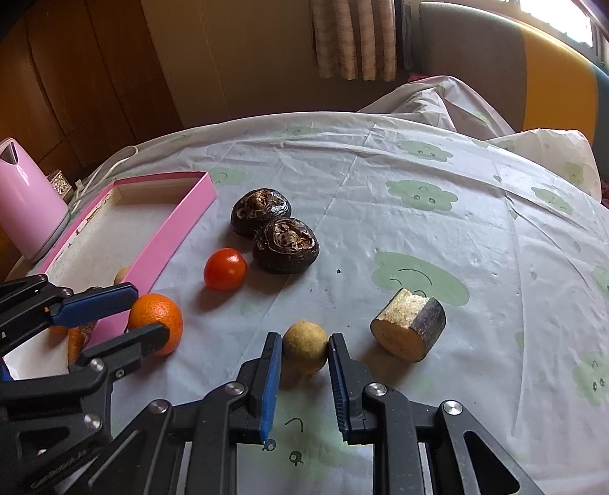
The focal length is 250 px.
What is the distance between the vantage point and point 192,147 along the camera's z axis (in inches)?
13.90

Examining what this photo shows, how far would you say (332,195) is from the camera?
0.223 meters

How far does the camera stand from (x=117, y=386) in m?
0.120

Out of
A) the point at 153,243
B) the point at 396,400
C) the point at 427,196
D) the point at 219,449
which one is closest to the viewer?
the point at 219,449

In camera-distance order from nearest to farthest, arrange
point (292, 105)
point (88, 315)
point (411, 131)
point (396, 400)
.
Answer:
point (396, 400) < point (88, 315) < point (411, 131) < point (292, 105)

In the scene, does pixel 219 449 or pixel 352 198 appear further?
pixel 352 198

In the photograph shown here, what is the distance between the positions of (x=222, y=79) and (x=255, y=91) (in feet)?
0.752

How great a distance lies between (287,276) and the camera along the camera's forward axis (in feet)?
0.556

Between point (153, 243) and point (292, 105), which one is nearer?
point (153, 243)

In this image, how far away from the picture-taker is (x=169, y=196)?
256 mm

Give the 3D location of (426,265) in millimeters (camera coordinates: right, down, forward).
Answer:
(84, 11, 160)

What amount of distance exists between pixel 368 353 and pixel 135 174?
0.431 metres

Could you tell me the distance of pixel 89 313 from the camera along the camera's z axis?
101mm

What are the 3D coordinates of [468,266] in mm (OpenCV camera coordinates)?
(118, 10, 154)

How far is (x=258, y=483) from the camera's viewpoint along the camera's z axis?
8.1cm

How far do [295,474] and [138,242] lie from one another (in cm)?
24.0

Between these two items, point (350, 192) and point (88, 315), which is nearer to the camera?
point (88, 315)

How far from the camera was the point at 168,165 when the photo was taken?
0.332m

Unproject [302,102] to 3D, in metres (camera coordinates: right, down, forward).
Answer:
(-0.009, -0.719, 1.100)

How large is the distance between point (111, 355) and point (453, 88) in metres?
0.760

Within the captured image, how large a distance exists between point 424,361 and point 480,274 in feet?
0.263

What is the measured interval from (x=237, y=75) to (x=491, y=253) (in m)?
1.415

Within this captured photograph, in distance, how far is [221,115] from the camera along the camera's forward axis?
133.4cm
